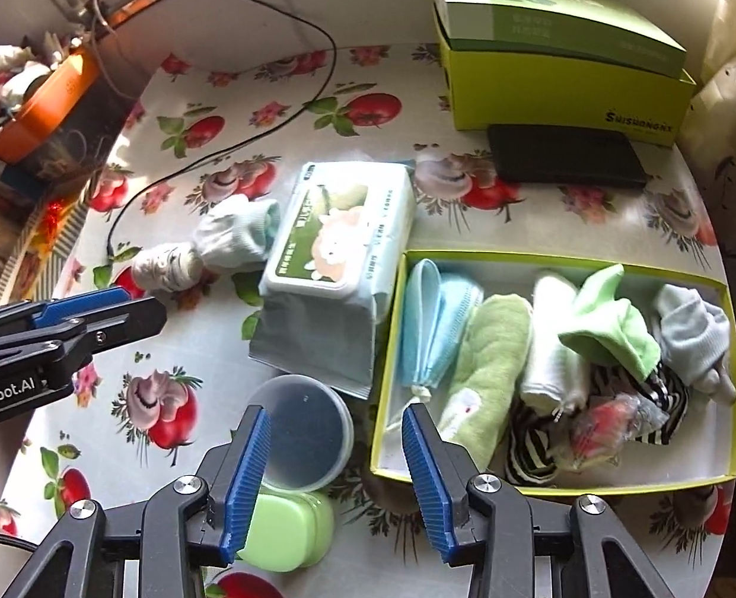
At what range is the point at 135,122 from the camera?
42.1cm

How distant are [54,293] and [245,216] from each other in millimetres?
392

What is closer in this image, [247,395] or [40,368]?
[40,368]

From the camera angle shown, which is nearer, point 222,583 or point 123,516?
point 123,516

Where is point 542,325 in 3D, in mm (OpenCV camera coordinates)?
(109, 15, 208)

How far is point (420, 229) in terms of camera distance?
30.2cm

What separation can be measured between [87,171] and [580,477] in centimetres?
80.6

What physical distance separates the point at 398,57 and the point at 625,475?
52.8 cm

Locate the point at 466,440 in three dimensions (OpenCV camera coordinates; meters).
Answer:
(0.053, 0.073, 0.176)

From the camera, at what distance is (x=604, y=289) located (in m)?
0.202

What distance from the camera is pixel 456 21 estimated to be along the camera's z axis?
23.1cm

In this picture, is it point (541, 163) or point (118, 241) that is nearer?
point (541, 163)

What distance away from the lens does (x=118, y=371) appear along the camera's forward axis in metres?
0.313

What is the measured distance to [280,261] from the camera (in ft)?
0.773

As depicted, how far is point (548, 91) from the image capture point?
0.277m

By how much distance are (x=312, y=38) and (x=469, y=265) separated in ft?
1.398

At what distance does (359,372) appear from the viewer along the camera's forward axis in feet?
0.755
